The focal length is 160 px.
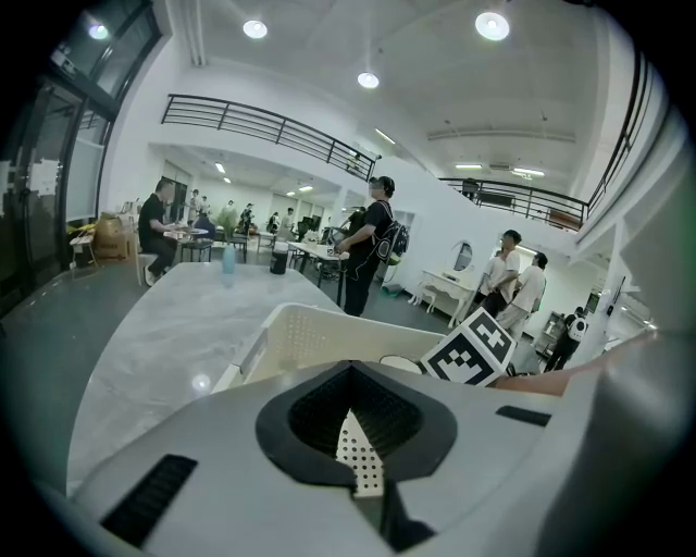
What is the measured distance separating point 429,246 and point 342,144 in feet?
11.88

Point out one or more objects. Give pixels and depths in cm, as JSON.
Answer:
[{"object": "basket", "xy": [294, 338], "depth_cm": 30.1}]

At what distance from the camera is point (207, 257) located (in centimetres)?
205.4

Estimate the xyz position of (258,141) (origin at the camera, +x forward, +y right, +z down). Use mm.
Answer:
(2901, -2096, -3319)

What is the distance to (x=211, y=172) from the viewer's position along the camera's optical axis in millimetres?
3570

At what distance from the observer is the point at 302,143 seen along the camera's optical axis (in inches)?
135.16

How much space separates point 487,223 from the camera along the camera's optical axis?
2.44 metres

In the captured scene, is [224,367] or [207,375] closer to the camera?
[207,375]

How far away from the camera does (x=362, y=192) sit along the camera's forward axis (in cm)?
465.9

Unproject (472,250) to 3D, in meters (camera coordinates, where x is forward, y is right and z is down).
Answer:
(2.639, 2.359, -0.597)

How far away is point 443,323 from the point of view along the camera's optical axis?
271.6 cm

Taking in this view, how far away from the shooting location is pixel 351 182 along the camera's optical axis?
4395 millimetres

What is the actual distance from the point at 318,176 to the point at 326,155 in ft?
2.13

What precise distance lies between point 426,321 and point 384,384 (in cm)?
297.0

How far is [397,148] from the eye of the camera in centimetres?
436.5

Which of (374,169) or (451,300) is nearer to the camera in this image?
(451,300)

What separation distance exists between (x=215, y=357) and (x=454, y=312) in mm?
3456

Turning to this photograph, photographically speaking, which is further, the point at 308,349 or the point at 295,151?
the point at 295,151
